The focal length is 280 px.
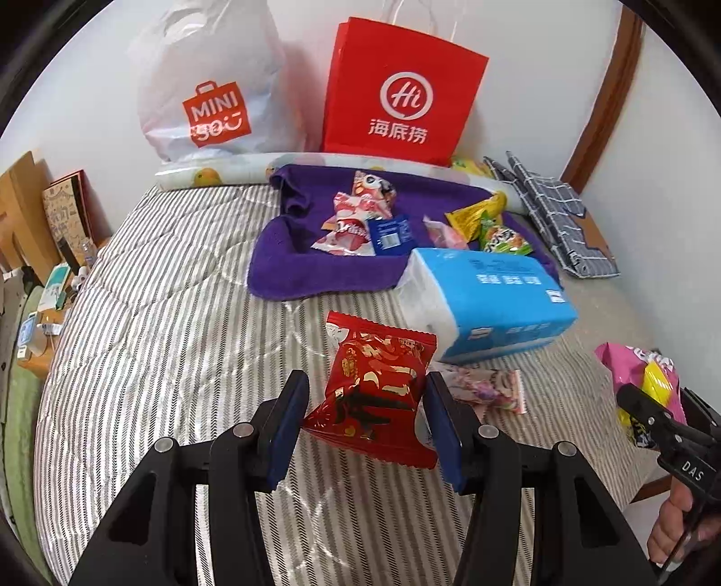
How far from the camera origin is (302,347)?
202mm

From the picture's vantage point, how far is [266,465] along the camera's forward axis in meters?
0.066

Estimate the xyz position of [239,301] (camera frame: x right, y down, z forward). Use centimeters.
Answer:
(-10.7, -0.4, 21.7)

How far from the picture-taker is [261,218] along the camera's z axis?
0.301 m

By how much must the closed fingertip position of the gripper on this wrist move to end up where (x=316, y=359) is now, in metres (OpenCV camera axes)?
(-0.036, 0.004, 0.067)

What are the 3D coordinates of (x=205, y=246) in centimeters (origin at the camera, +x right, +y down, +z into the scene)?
(-17.1, -6.4, 25.5)

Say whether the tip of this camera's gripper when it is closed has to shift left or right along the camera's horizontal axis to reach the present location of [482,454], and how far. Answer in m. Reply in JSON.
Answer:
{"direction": "right", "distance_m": 0.035}

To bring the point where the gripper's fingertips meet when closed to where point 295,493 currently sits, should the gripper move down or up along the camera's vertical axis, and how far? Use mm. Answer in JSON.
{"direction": "down", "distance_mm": 74}

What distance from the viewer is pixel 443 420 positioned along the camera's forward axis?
0.087 m

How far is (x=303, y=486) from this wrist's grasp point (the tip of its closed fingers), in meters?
0.080

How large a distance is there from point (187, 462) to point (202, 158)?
1.316 ft

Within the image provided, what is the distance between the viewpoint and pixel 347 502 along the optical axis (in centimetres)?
13.4

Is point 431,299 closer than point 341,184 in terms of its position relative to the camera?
Yes

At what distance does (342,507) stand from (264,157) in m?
0.400

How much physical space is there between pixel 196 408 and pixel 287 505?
3.40 inches

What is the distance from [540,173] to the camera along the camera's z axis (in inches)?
23.31

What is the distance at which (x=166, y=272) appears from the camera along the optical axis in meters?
0.221

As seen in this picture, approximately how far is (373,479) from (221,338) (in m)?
0.149

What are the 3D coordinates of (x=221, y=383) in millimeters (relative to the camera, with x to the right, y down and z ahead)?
(-100, 53, 168)

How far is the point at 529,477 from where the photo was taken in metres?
0.060

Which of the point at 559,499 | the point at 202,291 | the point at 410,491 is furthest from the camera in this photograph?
the point at 202,291

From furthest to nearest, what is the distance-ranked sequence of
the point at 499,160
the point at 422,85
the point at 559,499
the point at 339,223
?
the point at 499,160 > the point at 422,85 > the point at 339,223 > the point at 559,499

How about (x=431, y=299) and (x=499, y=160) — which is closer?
(x=431, y=299)

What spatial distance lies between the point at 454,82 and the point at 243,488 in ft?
1.665

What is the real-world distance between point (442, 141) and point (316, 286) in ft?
1.192

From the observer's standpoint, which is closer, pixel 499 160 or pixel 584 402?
pixel 584 402

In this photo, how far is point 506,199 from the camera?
450 millimetres
